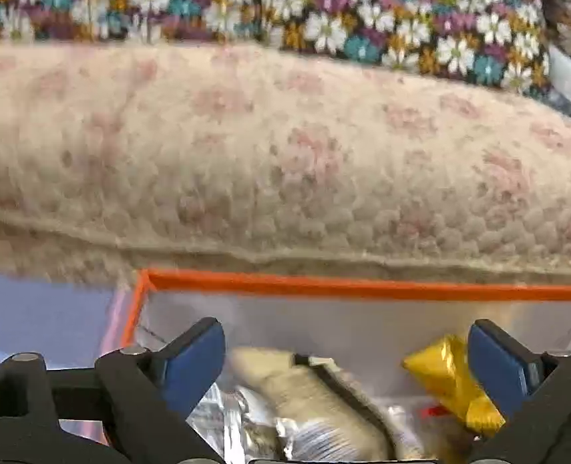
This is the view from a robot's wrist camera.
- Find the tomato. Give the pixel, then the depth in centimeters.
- can't see any tomato
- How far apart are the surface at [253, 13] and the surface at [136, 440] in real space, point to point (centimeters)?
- approximately 114.5 cm
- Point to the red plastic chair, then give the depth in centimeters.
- not in this picture
